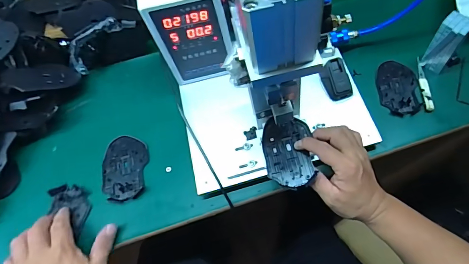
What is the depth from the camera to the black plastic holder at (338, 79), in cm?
54.6
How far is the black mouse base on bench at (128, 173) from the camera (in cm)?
52.9
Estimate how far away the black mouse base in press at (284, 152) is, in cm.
46.6
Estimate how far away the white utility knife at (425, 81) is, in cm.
58.0
